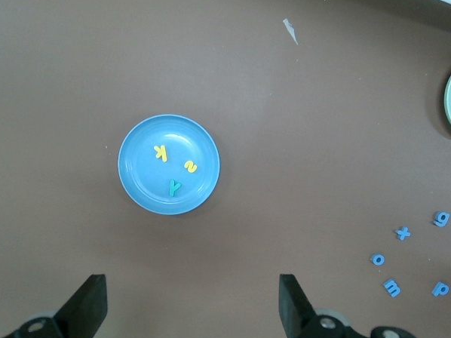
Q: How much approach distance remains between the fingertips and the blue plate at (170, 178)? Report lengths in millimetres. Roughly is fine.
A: 434
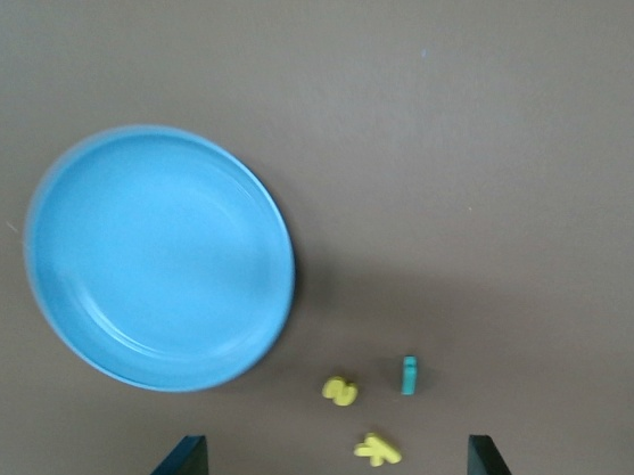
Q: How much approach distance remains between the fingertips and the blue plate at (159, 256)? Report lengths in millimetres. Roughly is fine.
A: 186
